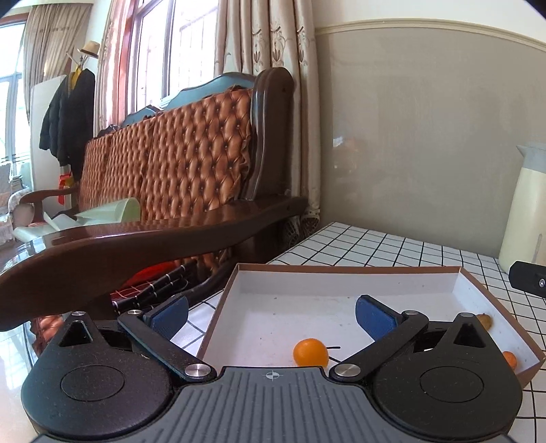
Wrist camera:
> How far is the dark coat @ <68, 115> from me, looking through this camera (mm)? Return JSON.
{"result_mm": 1321}
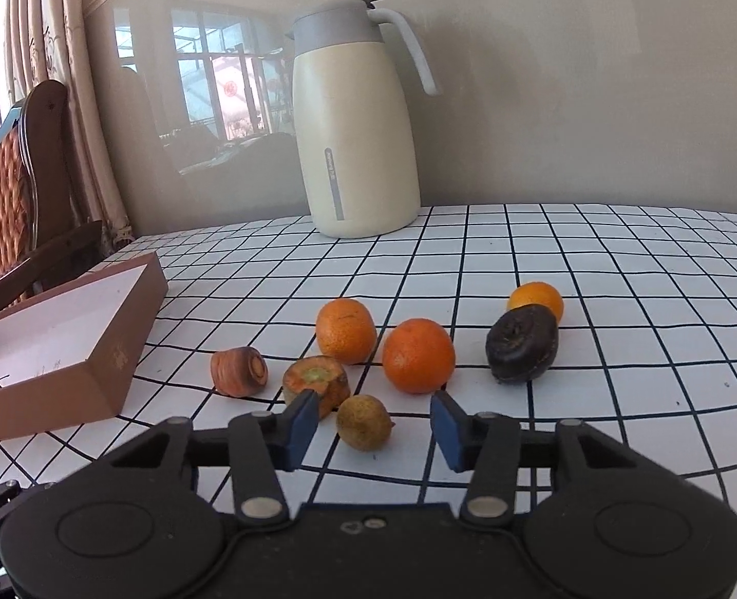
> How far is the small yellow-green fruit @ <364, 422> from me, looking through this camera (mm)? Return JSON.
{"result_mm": 158}
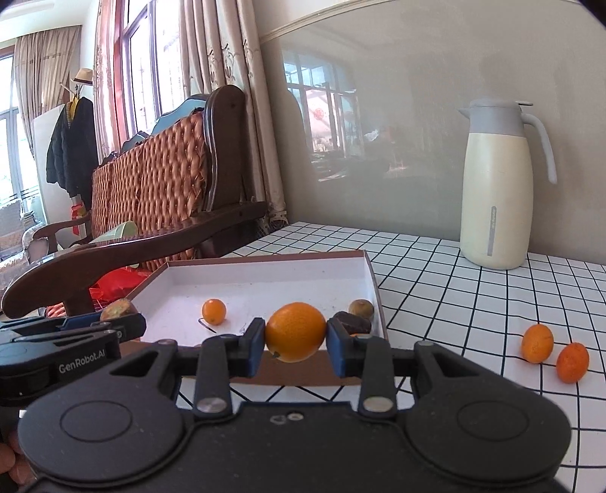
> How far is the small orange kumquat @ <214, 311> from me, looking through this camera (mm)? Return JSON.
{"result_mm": 336}
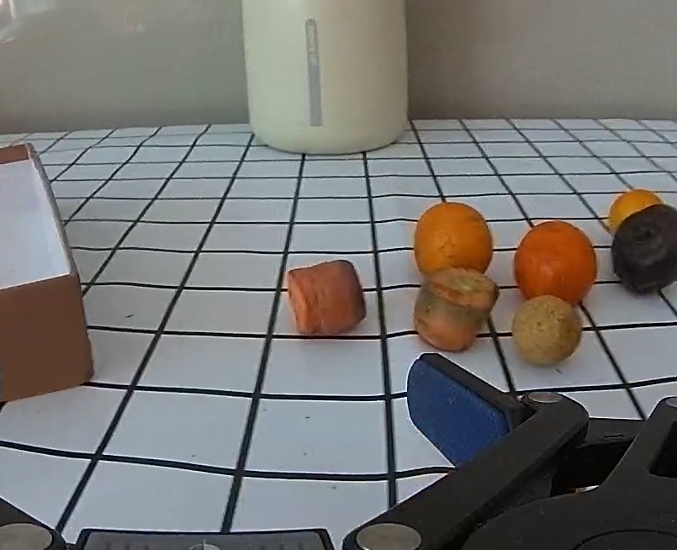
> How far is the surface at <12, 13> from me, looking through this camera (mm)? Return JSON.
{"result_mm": 553}
